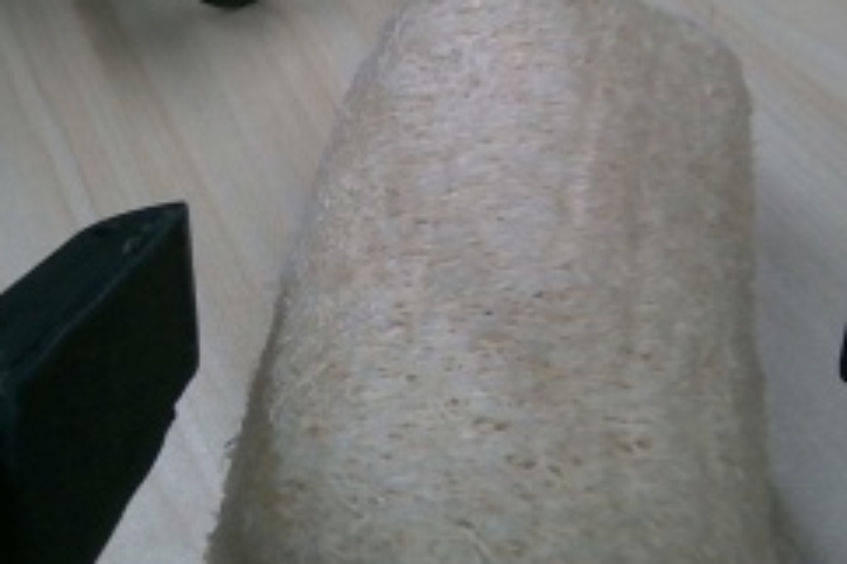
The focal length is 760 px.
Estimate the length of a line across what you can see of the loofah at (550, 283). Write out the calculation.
True span ≈ 5.4 cm
Edge pixels: (285, 283), (747, 283)
Span in the image = 747 − 285 = 462 px
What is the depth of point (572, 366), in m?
0.073
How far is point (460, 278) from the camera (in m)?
0.078
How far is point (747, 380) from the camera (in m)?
0.082
